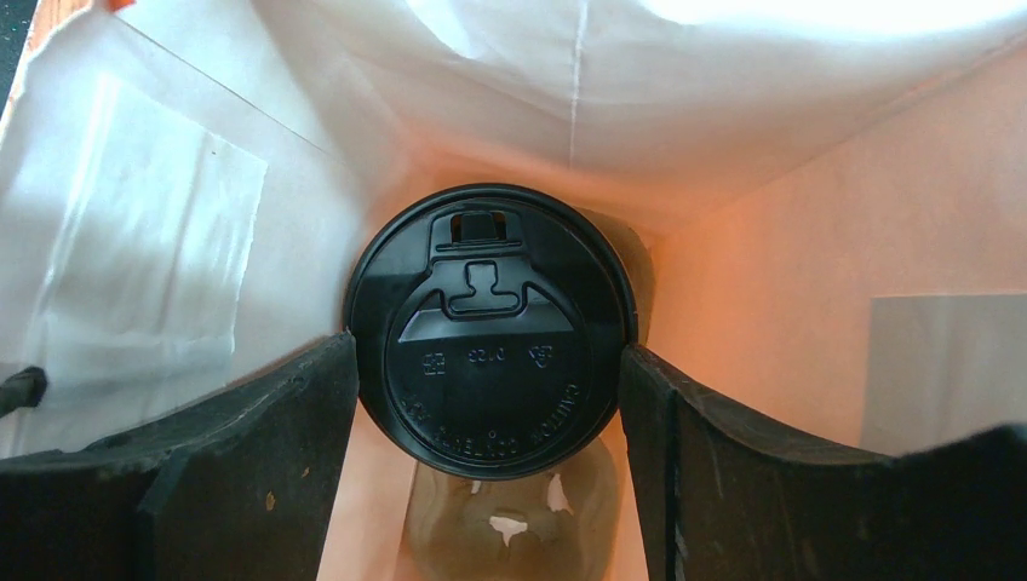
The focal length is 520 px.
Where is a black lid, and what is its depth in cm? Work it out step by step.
Pixel: (489, 309)
Edge pixels: (464, 187), (522, 474)
Apparent size = √((522 - 464)² + (474 - 187)²) = 293 px
True size ≈ 8.2 cm
Distance from the camera = focal length × true size / apparent size = 520 × 8.2 / 293 = 14.6 cm
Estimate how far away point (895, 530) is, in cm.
4.6
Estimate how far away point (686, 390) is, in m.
0.102
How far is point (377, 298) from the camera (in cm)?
14.2
